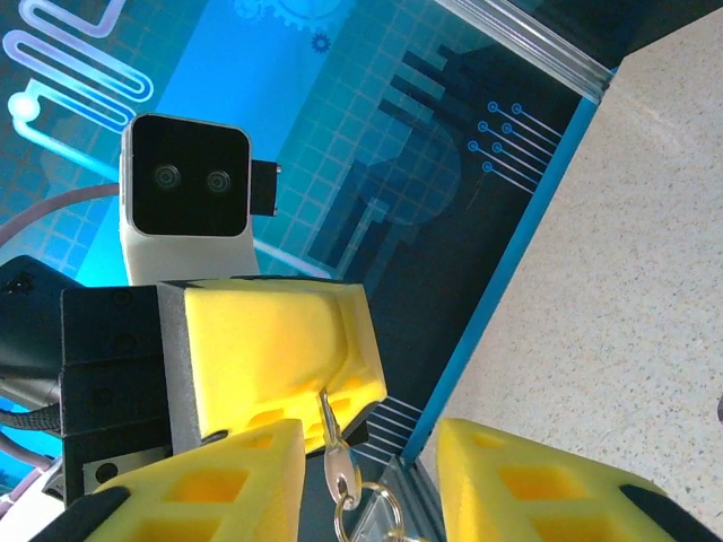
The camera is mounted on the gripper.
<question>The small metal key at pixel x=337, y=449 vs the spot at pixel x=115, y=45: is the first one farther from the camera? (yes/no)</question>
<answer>No.</answer>
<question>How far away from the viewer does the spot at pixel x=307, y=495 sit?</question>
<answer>~759 mm.</answer>
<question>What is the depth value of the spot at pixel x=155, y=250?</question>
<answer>~162 mm.</answer>
